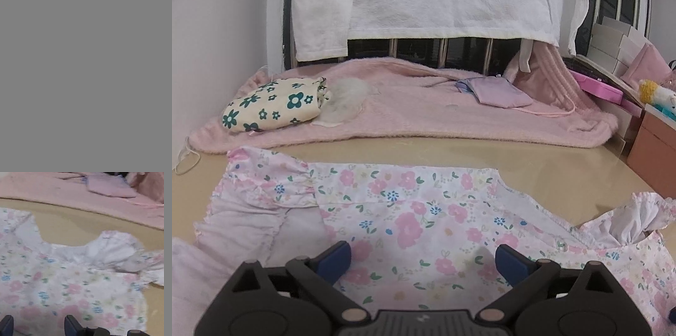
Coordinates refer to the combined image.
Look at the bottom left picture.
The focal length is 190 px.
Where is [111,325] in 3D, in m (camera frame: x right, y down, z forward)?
(0.032, 0.069, 0.183)

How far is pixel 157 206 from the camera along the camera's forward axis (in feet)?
1.680

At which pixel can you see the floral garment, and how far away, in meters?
(14, 276), 0.212 meters

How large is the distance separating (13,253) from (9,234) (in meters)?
0.056

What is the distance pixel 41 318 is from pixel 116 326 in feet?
0.247

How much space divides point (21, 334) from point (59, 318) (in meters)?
0.039

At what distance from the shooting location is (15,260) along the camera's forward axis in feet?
0.785

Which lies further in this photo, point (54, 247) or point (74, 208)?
point (74, 208)

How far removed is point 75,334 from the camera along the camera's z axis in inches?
4.03

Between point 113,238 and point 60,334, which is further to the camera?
point 113,238

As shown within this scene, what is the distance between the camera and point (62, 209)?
426 millimetres

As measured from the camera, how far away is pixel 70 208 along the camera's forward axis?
0.444 meters

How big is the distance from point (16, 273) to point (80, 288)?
0.076 metres

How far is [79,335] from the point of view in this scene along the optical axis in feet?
0.326

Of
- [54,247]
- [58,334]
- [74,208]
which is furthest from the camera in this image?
[74,208]

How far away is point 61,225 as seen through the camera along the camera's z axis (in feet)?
1.168

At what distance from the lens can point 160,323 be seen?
199mm

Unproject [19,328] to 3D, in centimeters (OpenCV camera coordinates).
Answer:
(-5.5, 6.7, 15.9)
